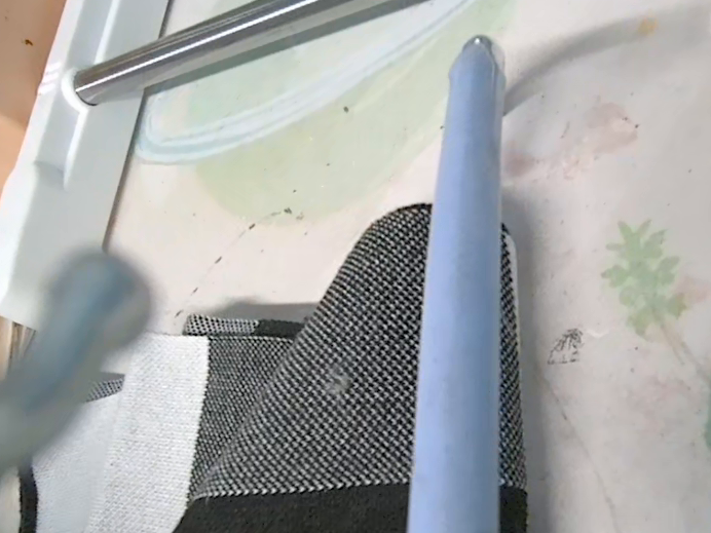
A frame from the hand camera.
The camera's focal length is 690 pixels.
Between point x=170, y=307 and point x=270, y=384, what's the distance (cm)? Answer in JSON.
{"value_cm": 11.8}

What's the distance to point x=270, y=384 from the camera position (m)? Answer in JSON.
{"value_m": 0.236}

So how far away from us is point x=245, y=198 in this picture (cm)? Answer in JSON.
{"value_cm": 33.4}

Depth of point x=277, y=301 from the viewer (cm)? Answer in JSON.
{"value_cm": 29.3}

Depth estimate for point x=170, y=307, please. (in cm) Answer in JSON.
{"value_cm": 33.7}

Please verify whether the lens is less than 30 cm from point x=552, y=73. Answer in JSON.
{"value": true}

